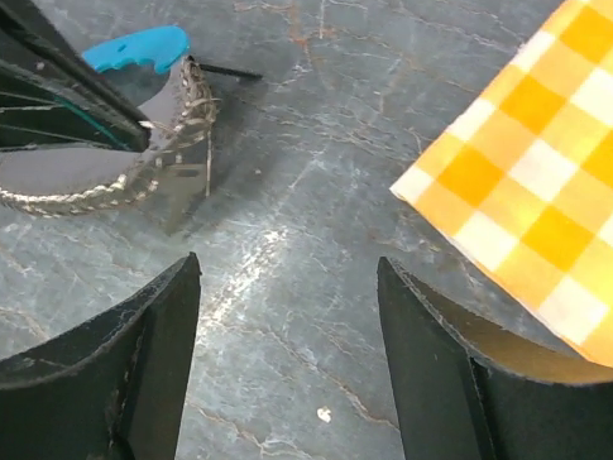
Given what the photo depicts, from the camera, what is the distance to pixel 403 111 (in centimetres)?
27.8

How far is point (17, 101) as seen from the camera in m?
0.189

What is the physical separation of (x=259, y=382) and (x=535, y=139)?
0.626ft

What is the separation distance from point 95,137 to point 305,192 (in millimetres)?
116

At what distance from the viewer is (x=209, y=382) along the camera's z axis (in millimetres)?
266

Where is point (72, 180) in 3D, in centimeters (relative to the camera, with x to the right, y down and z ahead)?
(-11.0, -2.3, 22.8)

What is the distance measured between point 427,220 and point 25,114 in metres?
0.194

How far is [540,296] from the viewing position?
23.9 centimetres

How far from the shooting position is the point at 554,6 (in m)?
0.275

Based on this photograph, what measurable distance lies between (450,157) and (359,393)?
130mm

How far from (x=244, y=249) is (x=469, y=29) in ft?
0.595

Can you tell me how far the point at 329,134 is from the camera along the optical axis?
283 millimetres

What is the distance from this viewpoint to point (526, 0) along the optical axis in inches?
10.97

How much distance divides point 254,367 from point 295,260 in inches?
2.35

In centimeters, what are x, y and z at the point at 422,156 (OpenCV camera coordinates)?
(6.2, -3.9, 26.2)

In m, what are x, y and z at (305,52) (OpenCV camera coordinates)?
(-0.001, -0.109, 0.297)

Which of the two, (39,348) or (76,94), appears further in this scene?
(76,94)

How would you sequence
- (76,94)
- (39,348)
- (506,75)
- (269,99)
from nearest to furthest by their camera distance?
1. (39,348)
2. (76,94)
3. (506,75)
4. (269,99)

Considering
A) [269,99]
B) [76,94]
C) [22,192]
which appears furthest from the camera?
[269,99]

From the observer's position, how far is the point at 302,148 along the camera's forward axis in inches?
11.18

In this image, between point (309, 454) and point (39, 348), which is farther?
point (309, 454)

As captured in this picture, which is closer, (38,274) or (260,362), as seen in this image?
(260,362)

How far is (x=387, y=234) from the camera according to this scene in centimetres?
26.6
